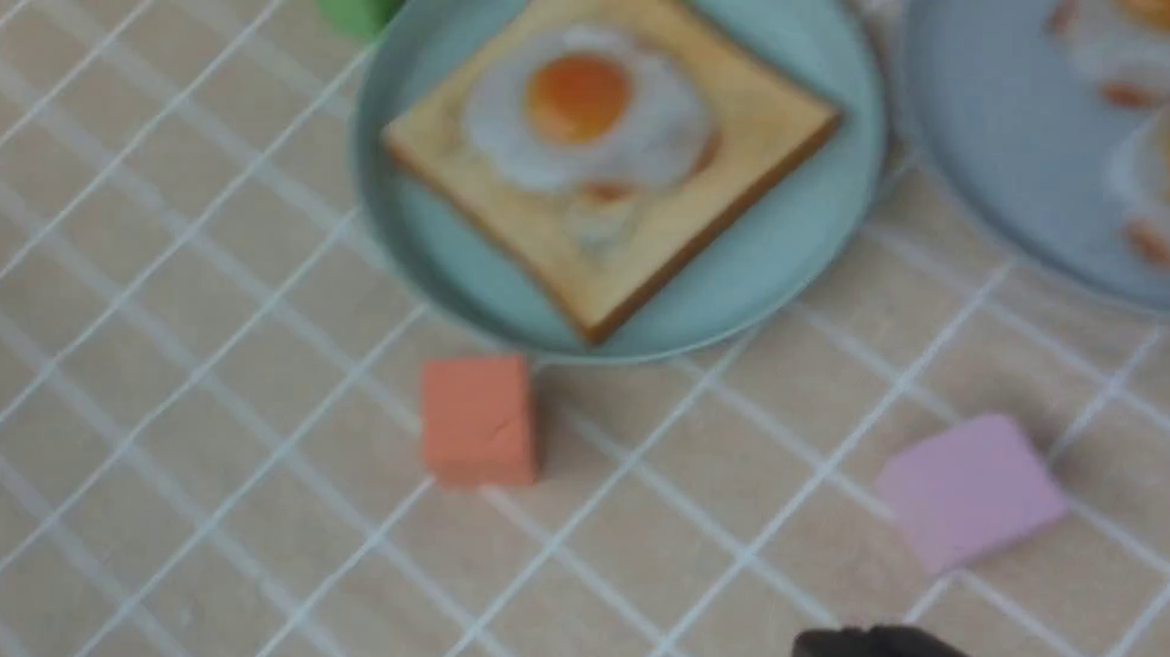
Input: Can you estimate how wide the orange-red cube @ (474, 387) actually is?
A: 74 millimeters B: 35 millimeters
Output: B: 35 millimeters
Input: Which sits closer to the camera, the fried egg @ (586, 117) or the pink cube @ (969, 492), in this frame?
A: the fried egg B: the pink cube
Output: B: the pink cube
